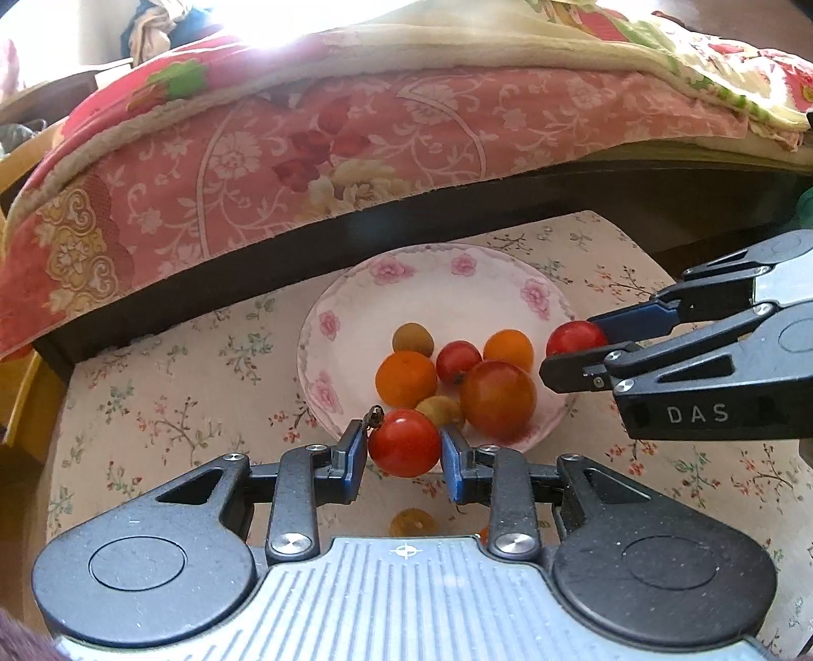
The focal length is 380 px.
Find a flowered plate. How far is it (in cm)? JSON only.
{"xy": [464, 292], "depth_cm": 28.5}
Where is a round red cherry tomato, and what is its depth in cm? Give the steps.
Location: (405, 446)
Opposite edges: (385, 471), (426, 418)
Size in the image = sqrt((426 - 385)**2 + (471 - 418)**2) = 67 px
Actual size ~ 2.6 cm
Depth = focal length * actual size / size in the image = 380 * 2.6 / 67 = 14.7 cm
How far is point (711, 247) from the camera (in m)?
0.519
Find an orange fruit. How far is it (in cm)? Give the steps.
Location: (405, 377)
Opposite edges: (375, 379), (437, 379)
Size in the image = 437 - 375 = 62 px
Actual size ~ 3.5 cm
Depth = focal length * actual size / size in the image = 380 * 3.5 / 62 = 21.5 cm
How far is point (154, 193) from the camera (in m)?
0.241
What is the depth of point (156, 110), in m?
0.200
